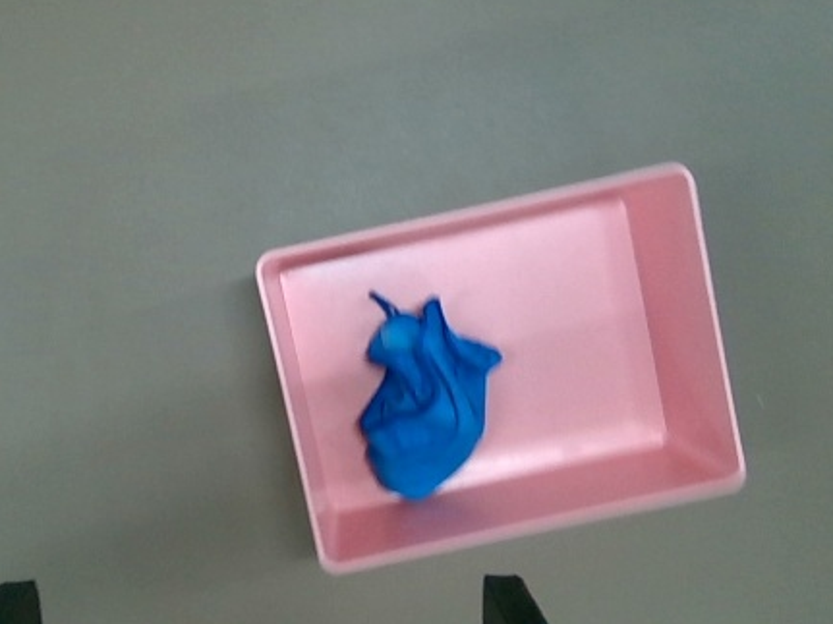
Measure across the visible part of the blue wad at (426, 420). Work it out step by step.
Physical size ≈ 16.9 cm
Edge pixels: (419, 500), (438, 300)
Size in the image = √((438 − 419)² + (500 − 300)²) = 201 px
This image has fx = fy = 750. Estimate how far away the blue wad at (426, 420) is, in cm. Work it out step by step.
Depth = focal length × physical size ÷ size in the image = 750 × 16.9 ÷ 201 = 63.1 cm
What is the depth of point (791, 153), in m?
0.622
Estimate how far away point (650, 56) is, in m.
0.617
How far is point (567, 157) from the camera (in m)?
0.624
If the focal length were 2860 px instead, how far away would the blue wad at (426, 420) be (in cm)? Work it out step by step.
Depth = focal length × physical size ÷ size in the image = 2860 × 16.9 ÷ 201 = 240.5 cm
